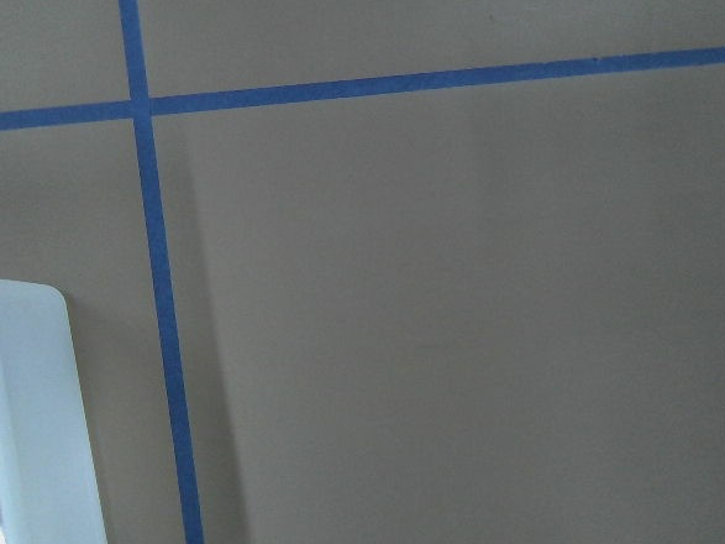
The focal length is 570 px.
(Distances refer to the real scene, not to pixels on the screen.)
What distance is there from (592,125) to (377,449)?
228 millimetres

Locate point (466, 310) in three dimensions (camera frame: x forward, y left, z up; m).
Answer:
(0.336, -0.060, -0.023)

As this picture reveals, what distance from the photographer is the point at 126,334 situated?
0.317 meters

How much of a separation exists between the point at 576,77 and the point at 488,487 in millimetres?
247

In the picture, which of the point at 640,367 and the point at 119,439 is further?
the point at 640,367

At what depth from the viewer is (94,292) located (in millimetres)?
316

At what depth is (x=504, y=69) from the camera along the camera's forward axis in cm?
33.6

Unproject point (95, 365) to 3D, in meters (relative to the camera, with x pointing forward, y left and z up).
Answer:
(0.316, 0.148, -0.052)

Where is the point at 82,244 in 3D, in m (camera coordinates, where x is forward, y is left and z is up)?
(0.315, 0.154, 0.015)

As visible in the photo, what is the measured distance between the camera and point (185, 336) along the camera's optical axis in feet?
1.052

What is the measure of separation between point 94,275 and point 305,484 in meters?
0.166

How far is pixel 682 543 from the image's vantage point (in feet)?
1.146

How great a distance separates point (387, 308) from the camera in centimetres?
33.1

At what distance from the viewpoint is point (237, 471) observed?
0.324 metres

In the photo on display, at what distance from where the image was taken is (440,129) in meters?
0.333

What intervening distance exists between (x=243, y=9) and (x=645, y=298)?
28.8 cm

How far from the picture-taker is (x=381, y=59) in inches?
12.96

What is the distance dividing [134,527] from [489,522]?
0.203 m

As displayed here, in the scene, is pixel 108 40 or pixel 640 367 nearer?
pixel 108 40

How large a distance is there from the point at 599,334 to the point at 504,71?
16.5cm
